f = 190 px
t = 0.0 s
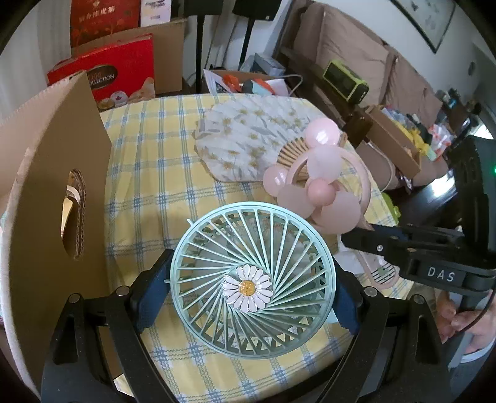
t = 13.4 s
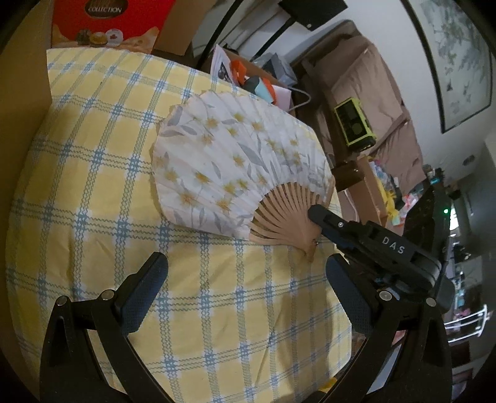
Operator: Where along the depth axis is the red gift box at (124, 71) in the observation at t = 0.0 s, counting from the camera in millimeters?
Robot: 358 millimeters.
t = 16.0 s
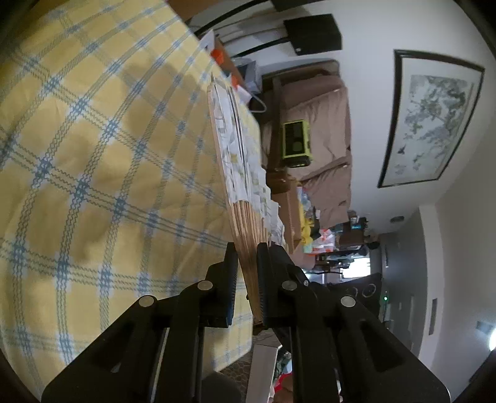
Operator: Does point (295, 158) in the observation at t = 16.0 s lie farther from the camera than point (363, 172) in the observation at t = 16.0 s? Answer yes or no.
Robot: No.
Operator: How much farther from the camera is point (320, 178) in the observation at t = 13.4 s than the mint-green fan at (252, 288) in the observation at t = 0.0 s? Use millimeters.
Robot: 189 millimeters.
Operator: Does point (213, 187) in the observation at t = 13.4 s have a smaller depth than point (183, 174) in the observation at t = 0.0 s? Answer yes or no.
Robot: Yes.
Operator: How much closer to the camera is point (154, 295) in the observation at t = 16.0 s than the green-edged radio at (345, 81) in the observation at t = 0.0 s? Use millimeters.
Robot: 342 millimeters.
